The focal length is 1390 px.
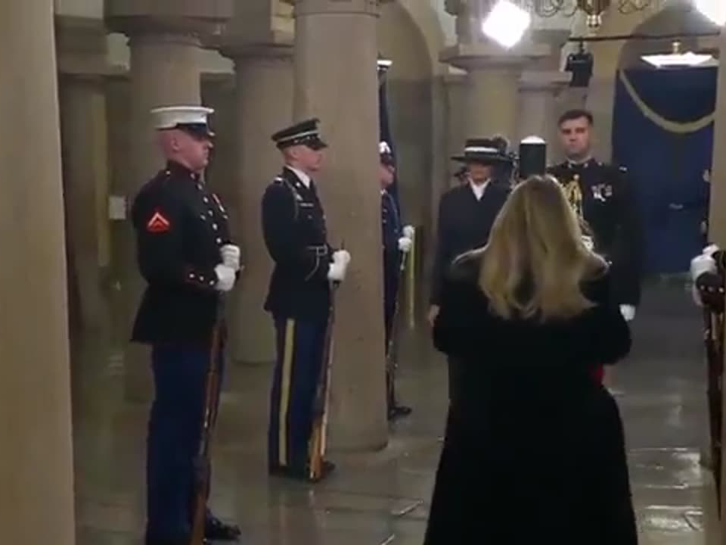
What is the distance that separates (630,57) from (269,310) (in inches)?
483

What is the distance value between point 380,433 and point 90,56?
592 cm

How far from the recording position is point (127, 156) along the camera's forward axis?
9415 mm

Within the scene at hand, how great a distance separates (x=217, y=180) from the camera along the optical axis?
50.1 feet

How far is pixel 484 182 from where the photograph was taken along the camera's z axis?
24.9 feet

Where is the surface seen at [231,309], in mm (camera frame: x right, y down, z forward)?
(-1032, 287, 10860)

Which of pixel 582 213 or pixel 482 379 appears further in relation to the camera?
pixel 582 213

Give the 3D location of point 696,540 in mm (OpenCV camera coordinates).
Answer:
(1342, 1077, 5642)

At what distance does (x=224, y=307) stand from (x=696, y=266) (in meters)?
1.80

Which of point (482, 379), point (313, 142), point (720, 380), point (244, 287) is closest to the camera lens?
point (482, 379)

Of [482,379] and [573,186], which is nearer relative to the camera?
[482,379]

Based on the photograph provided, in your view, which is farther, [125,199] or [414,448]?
[125,199]

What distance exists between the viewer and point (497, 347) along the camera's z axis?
3.54 meters

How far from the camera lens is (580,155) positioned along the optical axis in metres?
7.20

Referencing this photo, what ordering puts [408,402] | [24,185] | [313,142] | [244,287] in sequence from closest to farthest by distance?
[24,185] < [313,142] < [408,402] < [244,287]

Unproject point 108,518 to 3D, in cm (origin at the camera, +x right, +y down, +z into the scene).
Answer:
(-112, 108, 609)

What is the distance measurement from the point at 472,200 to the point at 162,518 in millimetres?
2858

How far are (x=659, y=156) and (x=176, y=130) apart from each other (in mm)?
13855

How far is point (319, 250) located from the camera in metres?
6.41

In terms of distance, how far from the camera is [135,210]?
17.3 feet

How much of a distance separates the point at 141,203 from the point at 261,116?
218 inches

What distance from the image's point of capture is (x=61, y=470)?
306cm

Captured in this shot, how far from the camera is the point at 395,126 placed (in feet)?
51.0
